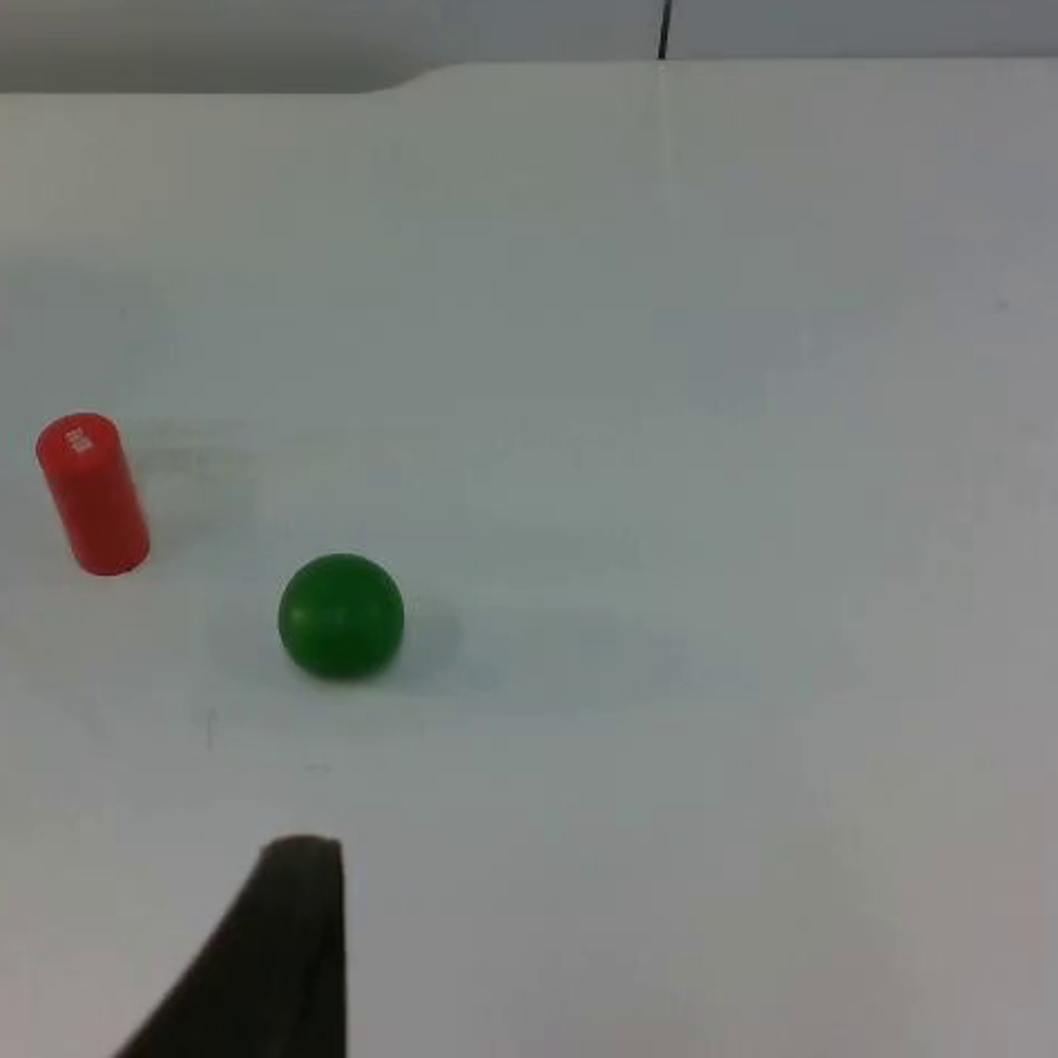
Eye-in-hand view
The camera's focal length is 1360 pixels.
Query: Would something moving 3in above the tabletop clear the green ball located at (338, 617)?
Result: Yes.
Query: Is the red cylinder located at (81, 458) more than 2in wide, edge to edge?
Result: No.
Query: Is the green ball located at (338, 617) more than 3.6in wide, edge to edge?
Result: No.
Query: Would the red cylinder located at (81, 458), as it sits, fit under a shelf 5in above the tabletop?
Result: Yes.
